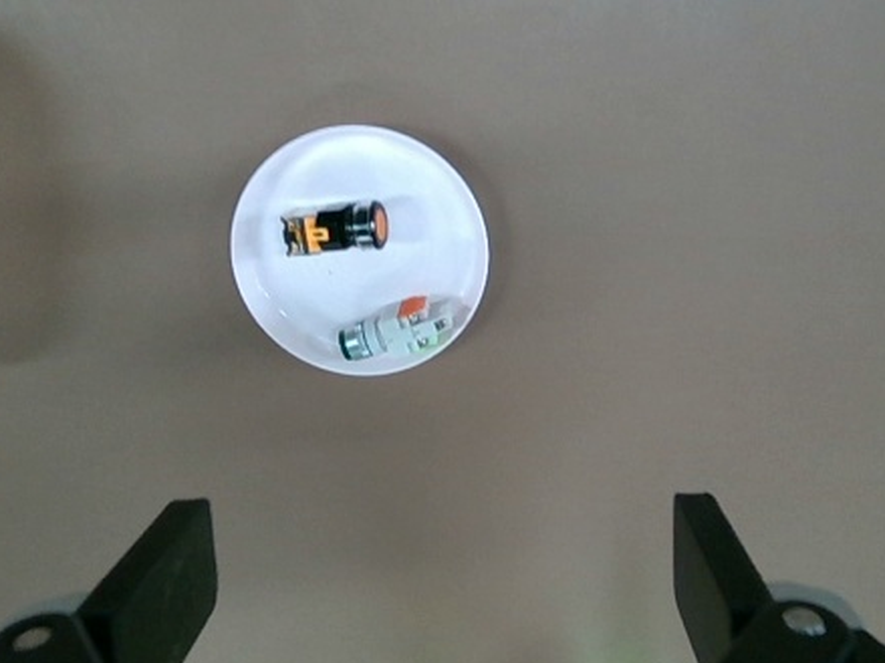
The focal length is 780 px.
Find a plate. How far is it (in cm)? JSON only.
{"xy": [309, 295], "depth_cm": 57.7}
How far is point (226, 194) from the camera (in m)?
0.57
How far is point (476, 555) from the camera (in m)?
0.63
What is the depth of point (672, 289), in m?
0.57
